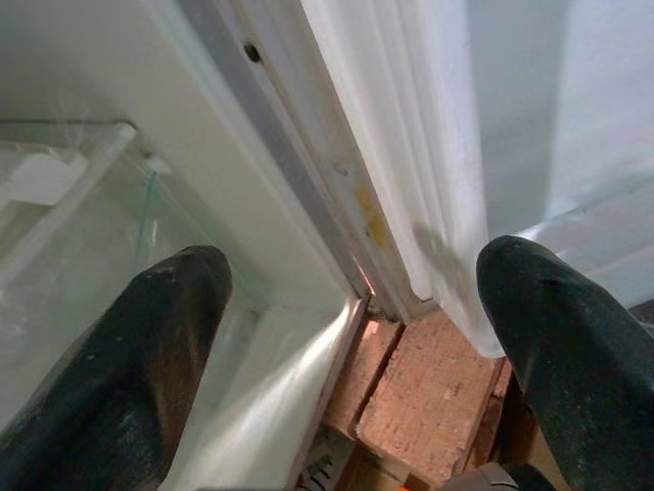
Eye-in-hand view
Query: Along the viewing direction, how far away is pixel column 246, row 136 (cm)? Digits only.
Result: 23.2
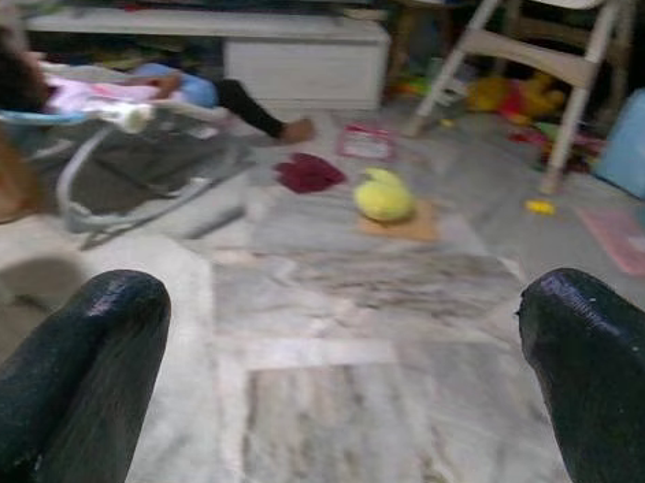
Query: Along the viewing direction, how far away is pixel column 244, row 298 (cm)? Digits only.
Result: 124.9
